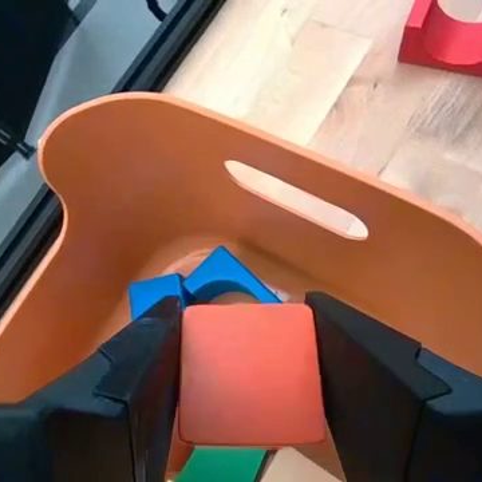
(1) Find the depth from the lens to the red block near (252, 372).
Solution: 9.0 cm.
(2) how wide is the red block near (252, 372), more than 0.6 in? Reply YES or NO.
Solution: YES.
